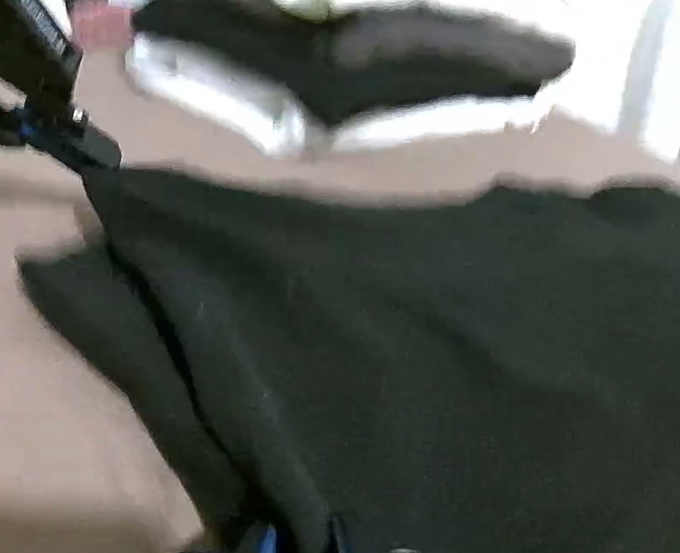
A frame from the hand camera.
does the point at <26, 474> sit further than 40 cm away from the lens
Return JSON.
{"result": false}
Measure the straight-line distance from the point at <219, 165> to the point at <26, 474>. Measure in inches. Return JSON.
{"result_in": 12.4}
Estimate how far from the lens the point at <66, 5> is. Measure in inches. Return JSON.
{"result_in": 28.2}
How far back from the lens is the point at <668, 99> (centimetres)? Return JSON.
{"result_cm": 86.8}
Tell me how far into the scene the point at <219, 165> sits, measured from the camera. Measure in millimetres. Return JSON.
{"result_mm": 471}
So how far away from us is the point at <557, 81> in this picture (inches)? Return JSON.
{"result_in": 24.7}
